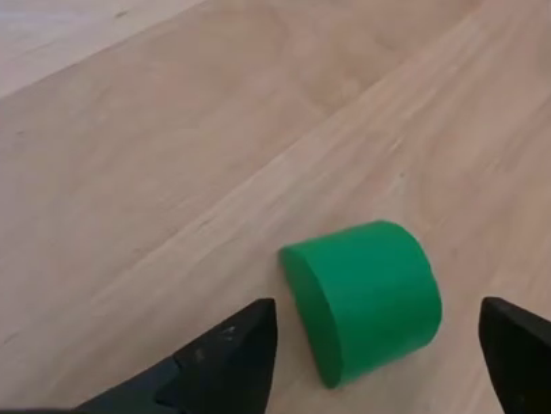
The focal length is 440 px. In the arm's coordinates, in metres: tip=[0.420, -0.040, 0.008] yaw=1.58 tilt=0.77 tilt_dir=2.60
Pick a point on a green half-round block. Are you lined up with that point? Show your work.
Green half-round block: at (363, 300)
Where the gripper would land, going straight down: (373, 324)
Gap right in the picture ≈ -0.008 m
Gap up in the picture ≈ 0.004 m
Picture right, in the arm's axes = (cos(yaw), sin(yaw)) = (cos(1.58), sin(1.58)) = (-0.009, 1.000)
Picture up, in the arm's axes = (-sin(yaw), cos(yaw)) = (-1.000, -0.009)
Move = gap right · picture right + gap up · picture up = -0.008 · (-0.009, 1.000) + 0.004 · (-1.000, -0.009) = (-0.004, -0.008) m
Target = tip + move = (0.420, -0.040) + (-0.004, -0.008) = (0.416, -0.048) m
Length of the move = √((-0.004)² + (-0.008)²) = 0.009 m
Lined up (within 0.02 m)? 0.009 < 0.02, so yes
